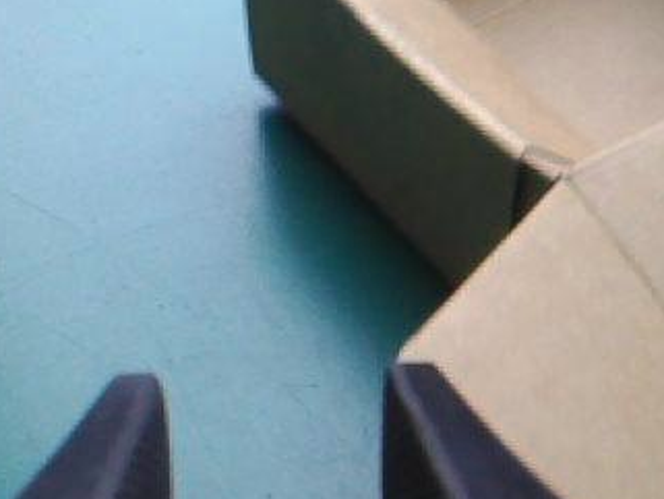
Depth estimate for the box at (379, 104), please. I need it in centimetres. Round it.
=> I'd estimate 37 centimetres.
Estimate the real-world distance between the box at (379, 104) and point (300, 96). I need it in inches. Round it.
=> Around 3 inches, point to point.
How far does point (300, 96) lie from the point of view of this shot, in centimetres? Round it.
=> Around 43 centimetres.
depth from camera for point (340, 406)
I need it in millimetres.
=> I'd estimate 370 millimetres.
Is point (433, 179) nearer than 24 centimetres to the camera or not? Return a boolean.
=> False
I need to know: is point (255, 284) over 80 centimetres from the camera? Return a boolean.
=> False
